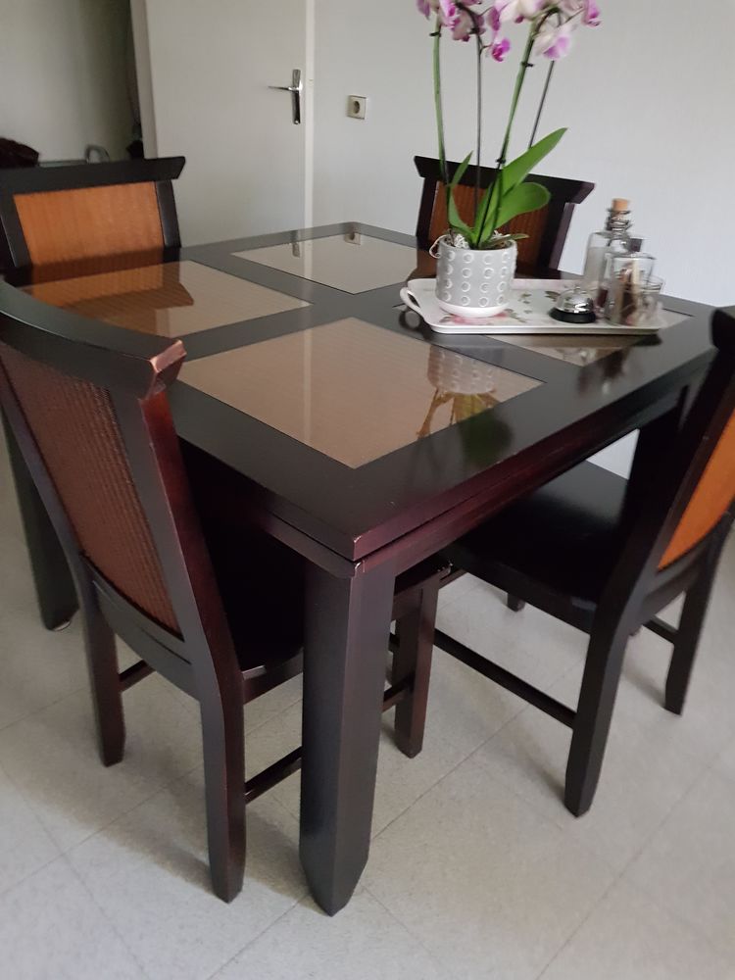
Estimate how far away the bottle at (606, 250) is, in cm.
142.5
